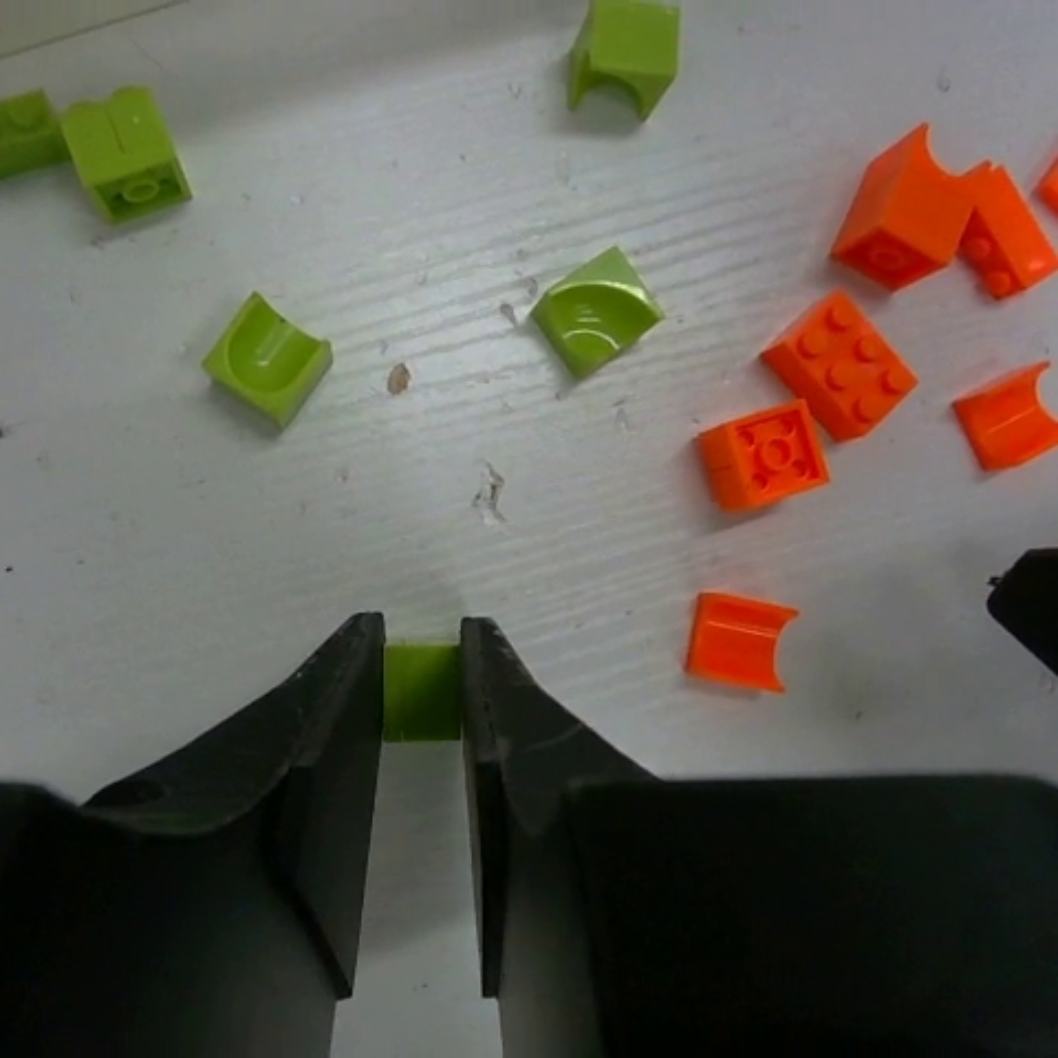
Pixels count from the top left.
the green brick at pixel column 265, row 358 - width: 1.7 cm.
Distance (the lime green lego at pixel column 117, row 137, the green brick at pixel column 265, row 358): 4.2 cm.
the lime green lego at pixel column 117, row 137 width, estimated: 1.6 cm.
the green brick at pixel column 265, row 358 distance from lens: 14.6 cm.
the lime green lego at pixel column 117, row 137 camera range: 13.9 cm.
